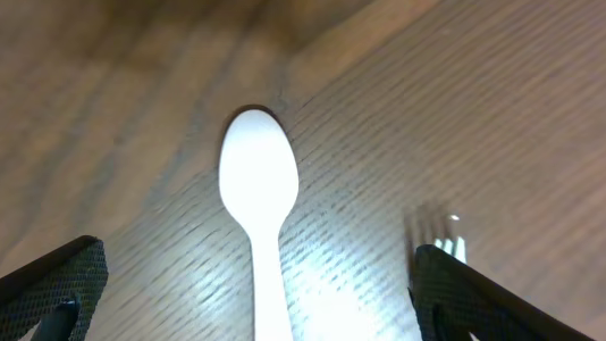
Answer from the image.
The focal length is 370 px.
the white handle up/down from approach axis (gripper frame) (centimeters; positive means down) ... +8.3
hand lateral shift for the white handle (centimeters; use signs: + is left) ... -0.4
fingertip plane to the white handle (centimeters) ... 5.2
